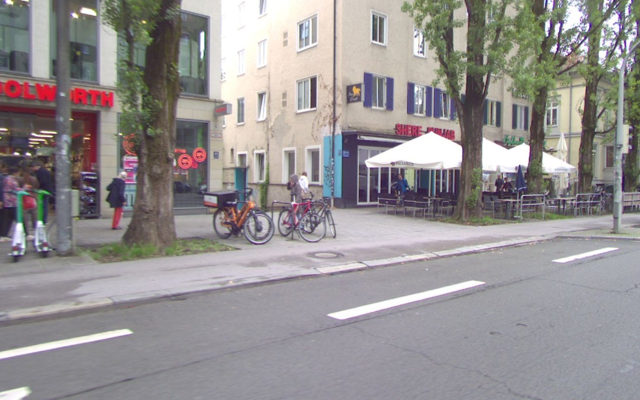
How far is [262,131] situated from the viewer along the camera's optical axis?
27.4 meters

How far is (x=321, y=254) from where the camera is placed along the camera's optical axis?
30.2 ft

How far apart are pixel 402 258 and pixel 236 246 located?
3.63 meters

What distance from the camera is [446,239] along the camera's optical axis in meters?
11.8

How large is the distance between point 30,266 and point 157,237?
2.36 meters

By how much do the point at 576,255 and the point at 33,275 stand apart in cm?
1017

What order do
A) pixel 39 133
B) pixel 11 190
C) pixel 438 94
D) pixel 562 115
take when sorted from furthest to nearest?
pixel 562 115, pixel 438 94, pixel 39 133, pixel 11 190

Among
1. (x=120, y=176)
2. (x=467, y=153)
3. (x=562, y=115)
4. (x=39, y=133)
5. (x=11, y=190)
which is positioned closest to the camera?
(x=11, y=190)

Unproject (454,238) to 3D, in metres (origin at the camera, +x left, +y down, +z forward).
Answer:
(-3.58, 0.98, 12.05)

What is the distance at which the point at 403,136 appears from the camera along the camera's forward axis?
2232 cm

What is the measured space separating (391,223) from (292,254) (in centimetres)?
674

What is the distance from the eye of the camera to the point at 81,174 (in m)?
15.1

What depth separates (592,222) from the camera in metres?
16.8

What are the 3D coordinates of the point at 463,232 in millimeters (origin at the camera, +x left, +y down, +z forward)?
(-4157, 917, 13117)

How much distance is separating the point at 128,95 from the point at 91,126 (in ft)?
26.5

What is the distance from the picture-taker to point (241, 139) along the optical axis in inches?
1161

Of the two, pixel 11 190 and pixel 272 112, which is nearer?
pixel 11 190

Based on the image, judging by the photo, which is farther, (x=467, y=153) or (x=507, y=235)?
(x=467, y=153)

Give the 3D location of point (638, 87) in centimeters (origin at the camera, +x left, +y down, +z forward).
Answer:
(-1876, -635, 2625)

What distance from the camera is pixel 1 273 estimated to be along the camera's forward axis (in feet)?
23.2

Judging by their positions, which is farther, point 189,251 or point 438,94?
point 438,94

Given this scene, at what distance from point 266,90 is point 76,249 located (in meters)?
19.4

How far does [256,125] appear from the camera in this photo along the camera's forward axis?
91.7ft
